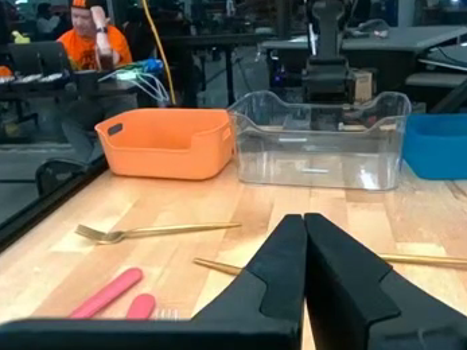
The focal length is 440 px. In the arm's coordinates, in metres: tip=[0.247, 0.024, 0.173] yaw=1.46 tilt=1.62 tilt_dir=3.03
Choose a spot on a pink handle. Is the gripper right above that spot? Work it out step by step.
Pink handle: pixel (128, 279)
Spot straight below the gripper: below the image
Error right in the image ≈ -0.141 m
Error up in the image ≈ 0.260 m
Image right, in the arm's axes = (cos(yaw), sin(yaw)) = (cos(1.46), sin(1.46)) = (0.111, 0.994)
Image up, in the arm's axes = (-sin(yaw), cos(yaw)) = (-0.994, 0.111)
Move = error right × image right + error up × image up = -0.141 × (0.111, 0.994) + 0.260 × (-0.994, 0.111) = (-0.274, -0.111) m
Goal = tip + move = (0.247, 0.024) + (-0.274, -0.111) = (-0.027, -0.087) m
Distance to move = √((-0.274)² + (-0.111)²) = 0.296 m
Lined up (within 0.02 m)? 0.296 ≥ 0.02, so no
